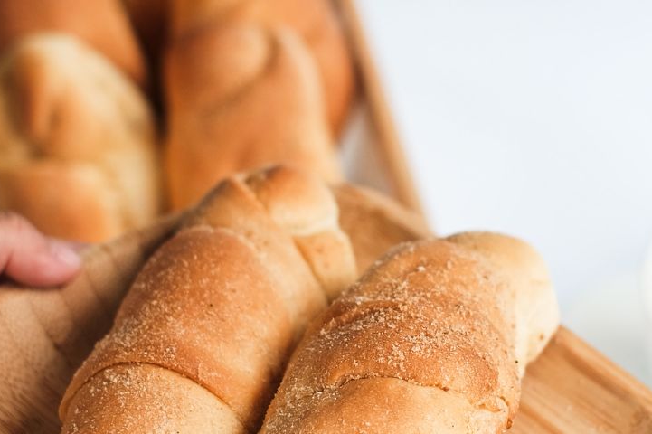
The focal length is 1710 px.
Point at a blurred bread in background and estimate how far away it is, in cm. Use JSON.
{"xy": [68, 140], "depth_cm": 62.0}
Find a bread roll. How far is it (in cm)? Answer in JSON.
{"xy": [188, 383], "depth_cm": 45.1}
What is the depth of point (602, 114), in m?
0.757
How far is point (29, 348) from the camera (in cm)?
49.3
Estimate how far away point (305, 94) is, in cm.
63.0
